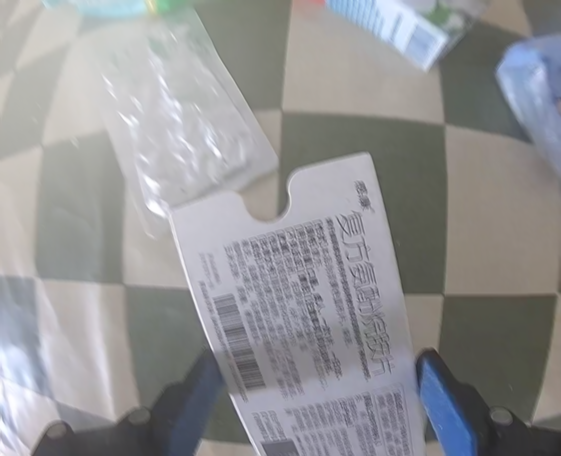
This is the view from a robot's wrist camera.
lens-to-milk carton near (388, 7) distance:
5 inches
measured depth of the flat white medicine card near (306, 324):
4 inches
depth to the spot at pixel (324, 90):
7 inches
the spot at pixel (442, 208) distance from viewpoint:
7 inches
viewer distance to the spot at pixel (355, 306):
4 inches
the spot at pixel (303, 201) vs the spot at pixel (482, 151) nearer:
the spot at pixel (303, 201)
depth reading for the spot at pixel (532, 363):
6 inches
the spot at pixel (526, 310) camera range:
6 inches
